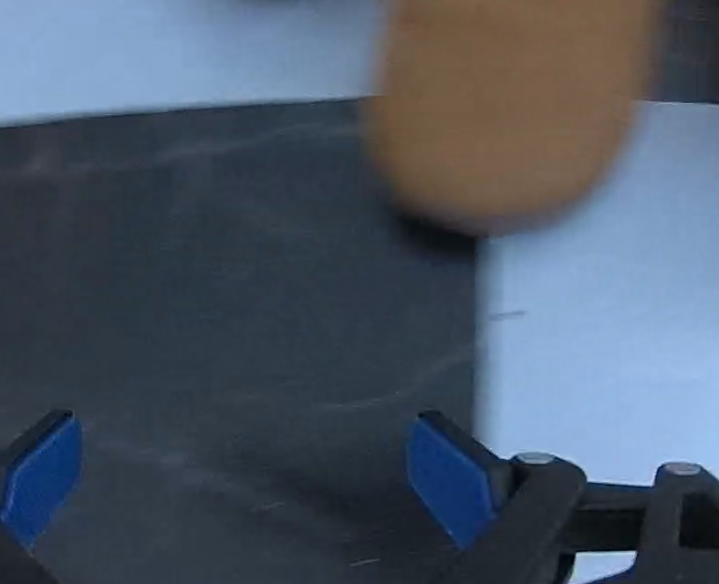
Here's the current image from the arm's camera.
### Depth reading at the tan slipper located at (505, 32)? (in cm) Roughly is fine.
20

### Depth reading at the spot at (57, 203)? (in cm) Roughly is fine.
26

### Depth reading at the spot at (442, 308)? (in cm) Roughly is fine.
23

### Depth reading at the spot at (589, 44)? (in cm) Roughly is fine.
20

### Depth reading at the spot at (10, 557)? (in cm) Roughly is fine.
6

